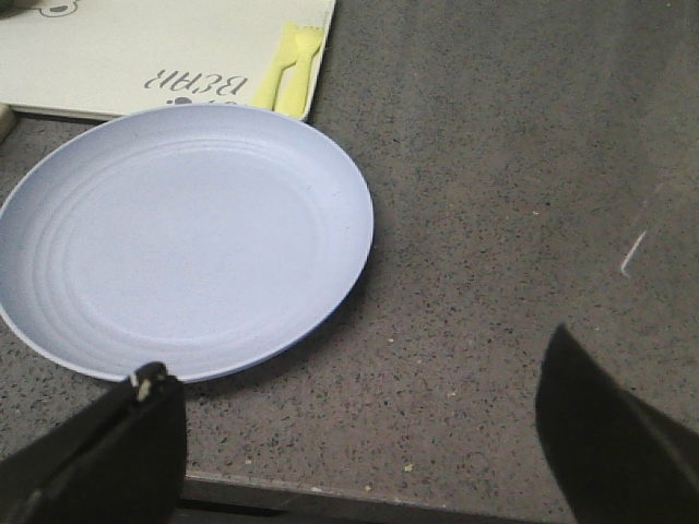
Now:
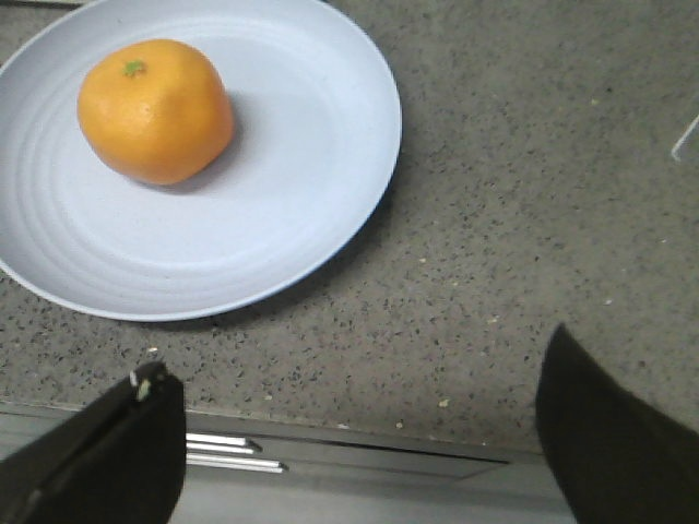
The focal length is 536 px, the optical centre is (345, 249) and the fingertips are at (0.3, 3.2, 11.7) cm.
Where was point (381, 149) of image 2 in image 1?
[356, 243]
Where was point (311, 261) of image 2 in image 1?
[292, 336]
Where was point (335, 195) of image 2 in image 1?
[315, 282]
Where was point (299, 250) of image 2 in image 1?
[282, 328]
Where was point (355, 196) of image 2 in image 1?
[332, 282]
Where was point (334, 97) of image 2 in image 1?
[317, 202]
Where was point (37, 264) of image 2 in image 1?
[46, 336]
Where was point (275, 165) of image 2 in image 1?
[263, 256]
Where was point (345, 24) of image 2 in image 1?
[327, 143]
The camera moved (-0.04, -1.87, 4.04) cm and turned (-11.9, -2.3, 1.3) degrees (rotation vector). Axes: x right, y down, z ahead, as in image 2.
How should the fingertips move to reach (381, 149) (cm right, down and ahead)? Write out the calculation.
Match in image 1: (356, 243)
Lens distortion: small, but the parallax is too slight for a reliable depth
Depth ≈ 28.1 cm
Right of the camera = (x − centre x) × depth ÷ focal length = (381 − 345) × 28.1 ÷ 536 = 1.9 cm
Down from the camera = (y − centre y) × depth ÷ focal length = (149 − 249) × 28.1 ÷ 536 = -5.2 cm
Offset = (right, down, depth) − fingertips = (1.9, -5.2, 28.1) − (0.3, 3.2, 11.7) = (1.6, -8.4, 16.4) cm
Would closing now pinch that exact spot? no
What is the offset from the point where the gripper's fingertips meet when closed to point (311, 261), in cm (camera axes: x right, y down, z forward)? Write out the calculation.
Match in image 1: (292, 336)
Lens distortion: small
Without the rotation = (292, 336) rotated by (11.9, 2.3, -1.3) degrees = (315, 225)
Disparity in y = 225 − 261 = -36 px
Pixels from centre = 225 − 249 = -24 px
Depth = (focal length × move down − pixels from centre × move ahead) ÷ disparity = (536 × (-1.87) − (-24) × 4.04) ÷ (-36) = (-1002.32 − (-96.96)) ÷ (-36) = -905.36 ÷ (-36) = 25.1 cm
Right of the camera = (x − centre x) × depth ÷ focal length = (311 − 345) × 25.1 ÷ 536 = -1.6 cm
Down from the camera = (y − centre y) × depth ÷ focal length = (261 − 249) × 25.1 ÷ 536 = 0.6 cm
Offset = (right, down, depth) − fingertips = (-1.6, 0.6, 25.1) − (0.3, 3.2, 11.7) = (-1.9, -2.6, 13.4) cm
Would closing now pinch that exact spot? no
